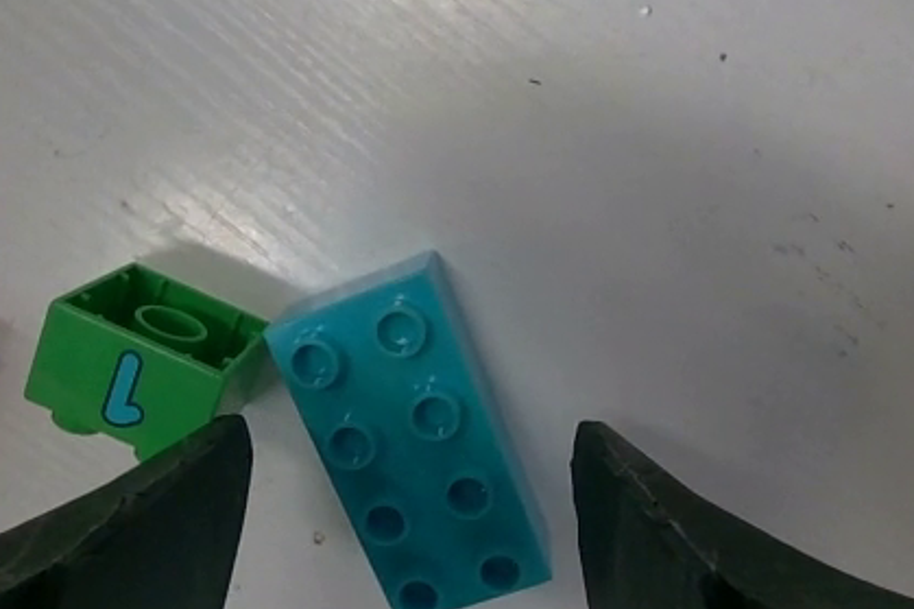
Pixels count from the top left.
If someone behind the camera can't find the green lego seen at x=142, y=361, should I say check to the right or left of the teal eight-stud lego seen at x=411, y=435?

Left.

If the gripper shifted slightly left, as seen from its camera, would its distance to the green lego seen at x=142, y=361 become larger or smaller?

Smaller.

